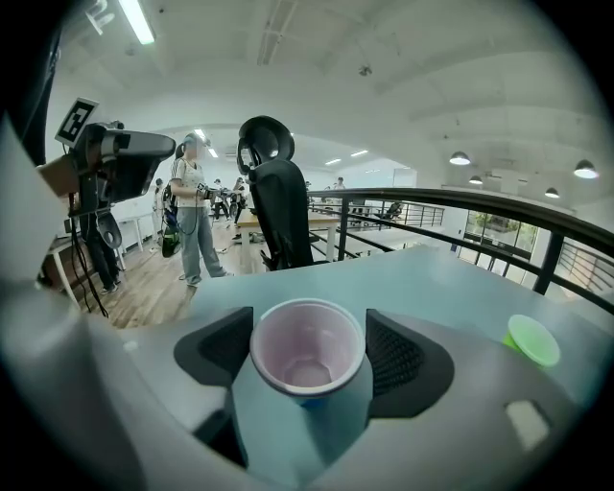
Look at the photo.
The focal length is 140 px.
Along the camera's viewing axis, the spot at <394, 147> is 3.1 metres out.
Measured from the camera, the spot at <242, 296> is 0.2 metres away.
The distance between the lens and the spot at <293, 238> is 0.4 metres.
From the viewpoint of this photo, the spot at <286, 115> is 2.1 metres away.
The camera sees the spot at <256, 152> at a depth of 0.5 metres.
Measured from the camera, the spot at <326, 105> is 2.2 metres away.
From the viewpoint of this photo, the spot at <295, 120> is 2.2 metres away.
